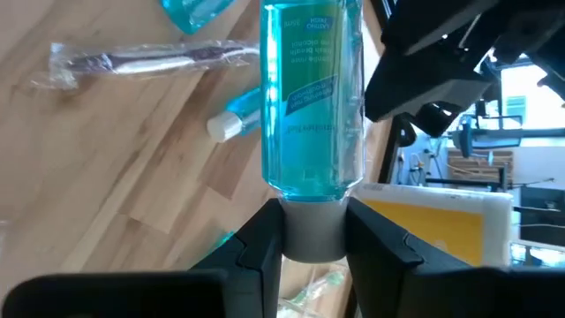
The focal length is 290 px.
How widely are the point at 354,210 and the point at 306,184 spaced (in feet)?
0.078

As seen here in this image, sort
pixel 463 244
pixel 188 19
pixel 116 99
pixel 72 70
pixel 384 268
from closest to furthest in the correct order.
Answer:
1. pixel 384 268
2. pixel 72 70
3. pixel 116 99
4. pixel 188 19
5. pixel 463 244

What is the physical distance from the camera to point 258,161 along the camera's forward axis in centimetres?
29.7

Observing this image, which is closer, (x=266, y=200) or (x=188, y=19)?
(x=188, y=19)

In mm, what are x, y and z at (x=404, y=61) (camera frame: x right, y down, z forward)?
(53, -44, 130)

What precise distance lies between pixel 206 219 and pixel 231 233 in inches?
1.33

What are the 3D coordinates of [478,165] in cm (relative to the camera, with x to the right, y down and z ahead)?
(247.1, 9.5, 366.1)

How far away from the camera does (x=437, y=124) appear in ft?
0.641

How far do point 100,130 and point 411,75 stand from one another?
0.612ft

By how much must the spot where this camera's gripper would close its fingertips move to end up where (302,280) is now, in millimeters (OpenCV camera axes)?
(8, 138, 255)

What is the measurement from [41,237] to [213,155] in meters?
0.128

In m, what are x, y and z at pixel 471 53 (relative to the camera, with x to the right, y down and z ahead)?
(0.093, -0.053, 0.143)

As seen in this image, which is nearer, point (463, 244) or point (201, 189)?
point (201, 189)

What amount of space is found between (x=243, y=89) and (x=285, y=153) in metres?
0.216

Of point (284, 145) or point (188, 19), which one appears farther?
point (188, 19)

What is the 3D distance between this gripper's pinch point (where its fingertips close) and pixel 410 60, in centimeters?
8.1

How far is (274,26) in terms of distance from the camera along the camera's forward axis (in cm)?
7.6

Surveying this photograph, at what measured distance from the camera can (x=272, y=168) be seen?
0.079 m

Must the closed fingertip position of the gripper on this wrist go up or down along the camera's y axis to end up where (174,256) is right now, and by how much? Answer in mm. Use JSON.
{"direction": "down", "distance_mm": 60}

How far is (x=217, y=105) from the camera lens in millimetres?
255

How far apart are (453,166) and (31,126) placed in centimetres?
436.5

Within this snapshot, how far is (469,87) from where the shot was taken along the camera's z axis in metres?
0.140

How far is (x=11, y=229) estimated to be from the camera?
152mm

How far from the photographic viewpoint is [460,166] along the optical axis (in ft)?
12.388

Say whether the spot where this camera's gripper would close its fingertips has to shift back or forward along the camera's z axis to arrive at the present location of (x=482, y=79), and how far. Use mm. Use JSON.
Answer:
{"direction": "forward", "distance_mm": 29}

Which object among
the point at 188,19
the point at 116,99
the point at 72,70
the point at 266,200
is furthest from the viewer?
the point at 266,200

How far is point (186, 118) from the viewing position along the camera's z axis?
0.231m
